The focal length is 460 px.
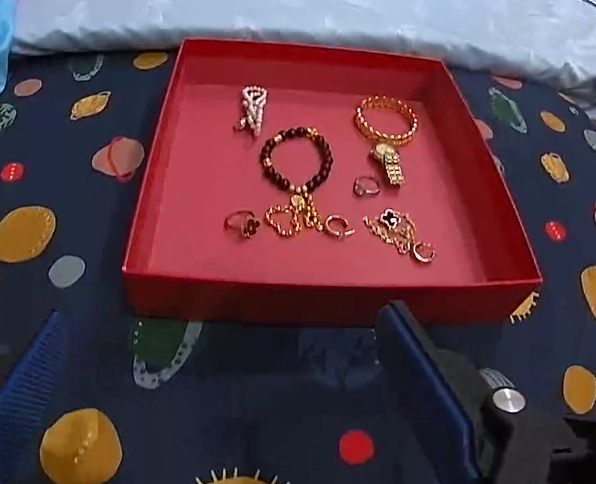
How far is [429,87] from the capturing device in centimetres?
40.9

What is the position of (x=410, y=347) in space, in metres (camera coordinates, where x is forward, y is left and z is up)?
(0.103, -0.026, -0.025)

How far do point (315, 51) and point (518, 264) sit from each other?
0.245 meters

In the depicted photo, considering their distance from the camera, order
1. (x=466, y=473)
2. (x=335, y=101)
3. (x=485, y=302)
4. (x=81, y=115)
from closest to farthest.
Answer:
(x=466, y=473), (x=485, y=302), (x=81, y=115), (x=335, y=101)

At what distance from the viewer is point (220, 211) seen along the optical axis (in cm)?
31.4

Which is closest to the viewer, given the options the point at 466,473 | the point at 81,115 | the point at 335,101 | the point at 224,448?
the point at 466,473

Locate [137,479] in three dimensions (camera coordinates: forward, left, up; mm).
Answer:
(204, 76, -125)

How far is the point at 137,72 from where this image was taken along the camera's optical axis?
1.318 ft

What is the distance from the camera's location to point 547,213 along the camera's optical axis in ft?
1.187

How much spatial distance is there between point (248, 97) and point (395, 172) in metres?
0.140

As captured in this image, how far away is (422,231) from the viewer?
329 mm

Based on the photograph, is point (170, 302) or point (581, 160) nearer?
point (170, 302)

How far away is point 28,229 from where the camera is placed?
0.280 meters

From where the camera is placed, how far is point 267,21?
41.8cm

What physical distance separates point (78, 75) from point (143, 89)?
0.081 metres

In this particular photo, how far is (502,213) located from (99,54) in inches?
16.03

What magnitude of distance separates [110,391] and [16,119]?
271 mm

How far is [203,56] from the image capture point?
373 mm

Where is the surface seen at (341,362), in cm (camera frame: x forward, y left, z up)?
(26.1, -2.6, -7.0)

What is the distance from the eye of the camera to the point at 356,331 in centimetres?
27.3

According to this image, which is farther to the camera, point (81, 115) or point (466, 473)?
point (81, 115)

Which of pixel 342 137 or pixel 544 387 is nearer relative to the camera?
pixel 544 387

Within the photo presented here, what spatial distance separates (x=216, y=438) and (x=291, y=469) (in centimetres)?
4.3
